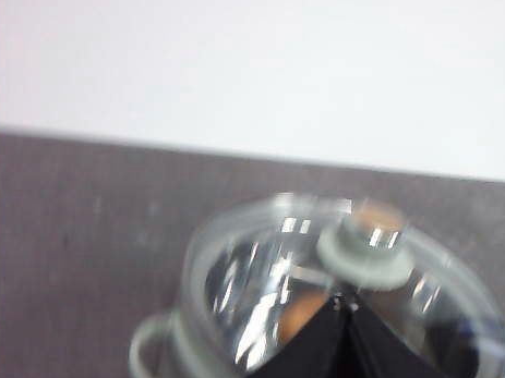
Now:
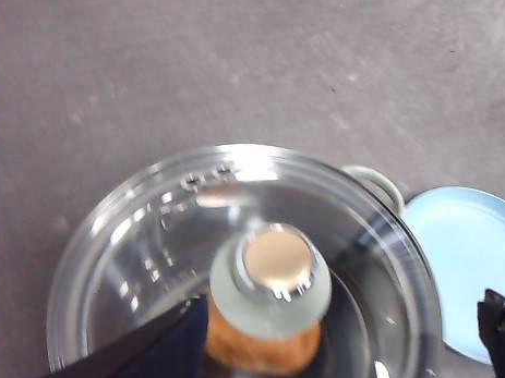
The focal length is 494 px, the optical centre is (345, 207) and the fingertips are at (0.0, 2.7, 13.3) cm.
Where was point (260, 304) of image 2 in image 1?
[357, 252]
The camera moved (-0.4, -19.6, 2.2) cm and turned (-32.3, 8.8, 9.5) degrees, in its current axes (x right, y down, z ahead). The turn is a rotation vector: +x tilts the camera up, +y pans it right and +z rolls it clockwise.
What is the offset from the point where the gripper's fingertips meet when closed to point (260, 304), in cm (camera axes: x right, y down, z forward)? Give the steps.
Same point in image 1: (357, 252)
Lens distortion: small
With the camera's turn undone = (357, 252) rotated by (32.3, -8.8, -9.5) degrees = (258, -42)
Parallax in y = -42 − 304 = -346 px
Pixels from centre = -42 − 207 = -249 px
Depth = (focal length × move down − pixels from centre × move ahead) / parallax = (494 × (-19.6) − (-249) × 2.2) / (-346) = (-9682.4 − (-547.8)) / (-346) = -9134.6 / (-346) = 26.4 cm
Right of the camera = (x − centre x) × depth / focal length = (260 − 345) × 26.4 / 494 = -4.5 cm
Down from the camera = (y − centre y) × depth / focal length = (304 − 207) × 26.4 / 494 = 5.2 cm
From the fingertips = (right, down, depth) − fingertips = (-4.5, 5.2, 26.4) − (0.0, 2.7, 13.3) = (-4.5, 2.5, 13.1) cm
Between the fingers? no
